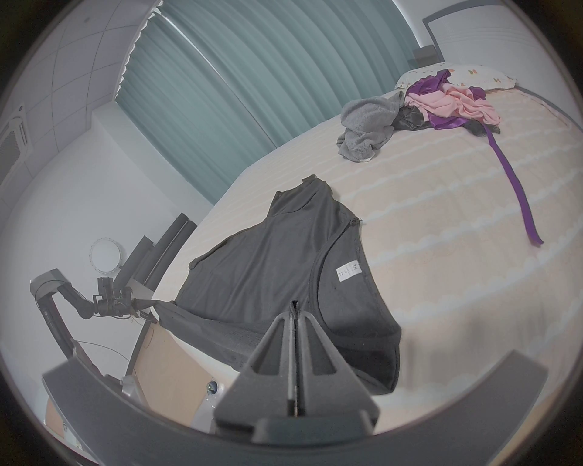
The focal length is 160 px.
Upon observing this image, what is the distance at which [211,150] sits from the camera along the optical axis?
1.857 metres

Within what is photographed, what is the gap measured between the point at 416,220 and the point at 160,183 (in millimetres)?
2878

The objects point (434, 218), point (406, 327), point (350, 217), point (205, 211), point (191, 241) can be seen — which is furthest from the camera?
point (205, 211)

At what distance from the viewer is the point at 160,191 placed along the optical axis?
1924 mm

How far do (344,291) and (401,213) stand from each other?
140mm

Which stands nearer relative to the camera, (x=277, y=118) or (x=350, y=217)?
(x=350, y=217)

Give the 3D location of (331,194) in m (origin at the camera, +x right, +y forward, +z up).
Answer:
(0.078, 0.290, 0.074)

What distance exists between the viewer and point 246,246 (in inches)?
15.13

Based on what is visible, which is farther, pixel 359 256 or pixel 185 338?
pixel 185 338

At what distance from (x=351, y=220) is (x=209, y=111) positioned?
7.026 ft

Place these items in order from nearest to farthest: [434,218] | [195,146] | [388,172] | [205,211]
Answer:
[434,218], [388,172], [195,146], [205,211]

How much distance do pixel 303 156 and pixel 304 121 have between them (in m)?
1.052

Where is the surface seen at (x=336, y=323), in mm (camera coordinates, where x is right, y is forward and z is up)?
(51, 157, -101)

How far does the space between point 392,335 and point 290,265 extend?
0.588 feet

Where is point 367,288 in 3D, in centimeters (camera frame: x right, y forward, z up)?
(9.0, 16.7, -6.5)

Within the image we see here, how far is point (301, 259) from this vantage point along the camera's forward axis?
25.4 centimetres

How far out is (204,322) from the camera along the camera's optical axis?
0.783 feet

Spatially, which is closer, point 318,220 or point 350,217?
point 350,217

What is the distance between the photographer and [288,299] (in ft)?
0.704

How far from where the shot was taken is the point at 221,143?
69.11 inches

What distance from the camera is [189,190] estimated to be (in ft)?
7.761

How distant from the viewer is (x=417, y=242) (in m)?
0.162

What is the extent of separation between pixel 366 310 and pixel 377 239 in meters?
0.098
